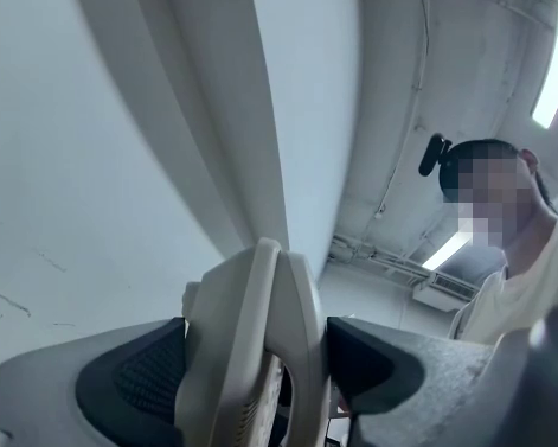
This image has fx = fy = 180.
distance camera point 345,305 3.4 meters.
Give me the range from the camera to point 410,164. 1.8 meters.
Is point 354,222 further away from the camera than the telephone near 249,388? Yep.
